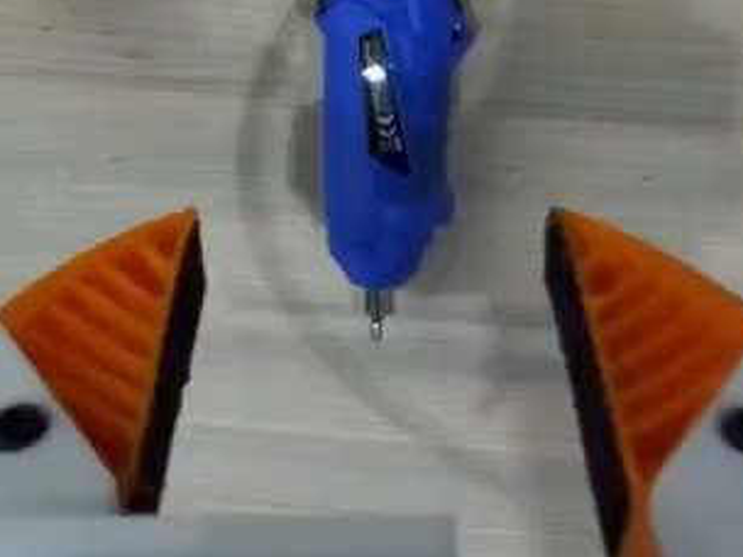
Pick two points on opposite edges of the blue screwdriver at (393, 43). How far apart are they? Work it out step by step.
Physical span ≈ 5.1 cm
Endpoints: (323, 44), (467, 42)
Span in the image = √((467 - 323)² + (44 - 42)²) = 144 px
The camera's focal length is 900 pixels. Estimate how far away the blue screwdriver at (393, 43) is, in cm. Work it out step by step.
Distance from the camera = focal length × physical span / span in the image = 900 × 5.1 / 144 = 31.9 cm
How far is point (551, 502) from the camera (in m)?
0.388
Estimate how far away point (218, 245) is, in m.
0.371
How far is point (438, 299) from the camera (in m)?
0.371
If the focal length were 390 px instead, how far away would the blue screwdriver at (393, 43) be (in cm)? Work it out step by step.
Distance from the camera = focal length × physical span / span in the image = 390 × 5.1 / 144 = 13.8 cm
